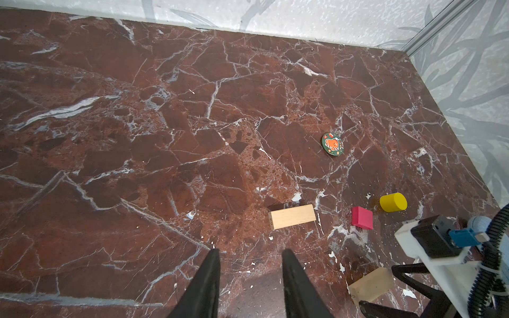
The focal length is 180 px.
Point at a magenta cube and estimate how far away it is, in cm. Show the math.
Location: (361, 214)
Edge pixels: (352, 217), (372, 217)
Span in pixels = 372 - 352 = 20 px
True span ~ 3.6 cm
Depth = focal length * true span / span in pixels = 180 * 3.6 / 20 = 32.4 cm
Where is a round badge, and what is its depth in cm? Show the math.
Location: (331, 142)
Edge pixels: (324, 134), (339, 154)
Span in pixels = sqrt((339 - 324)**2 + (154 - 134)**2) = 25 px
True span ~ 4.9 cm
Depth = focal length * true span / span in pixels = 180 * 4.9 / 25 = 35.3 cm
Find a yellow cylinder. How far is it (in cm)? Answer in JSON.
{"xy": [393, 202], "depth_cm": 32.9}
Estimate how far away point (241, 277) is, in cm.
24.5
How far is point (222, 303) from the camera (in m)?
0.23
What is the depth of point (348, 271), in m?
0.29
